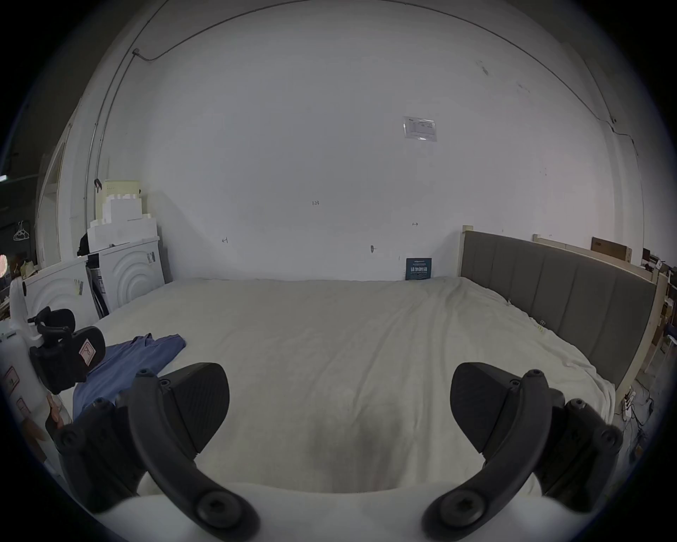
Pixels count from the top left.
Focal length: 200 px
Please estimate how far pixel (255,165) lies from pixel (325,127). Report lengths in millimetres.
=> That's roughly 499 millimetres.
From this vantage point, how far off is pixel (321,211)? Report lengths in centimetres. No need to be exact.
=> Close to 116 centimetres.
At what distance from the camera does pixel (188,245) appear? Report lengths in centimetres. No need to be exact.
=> 124 centimetres, roughly.
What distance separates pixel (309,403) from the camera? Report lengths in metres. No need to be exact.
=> Pixel (309,403) sits about 0.35 metres away.
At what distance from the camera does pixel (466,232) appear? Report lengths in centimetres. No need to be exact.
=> Roughly 105 centimetres from the viewpoint.
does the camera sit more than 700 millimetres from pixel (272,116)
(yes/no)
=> yes
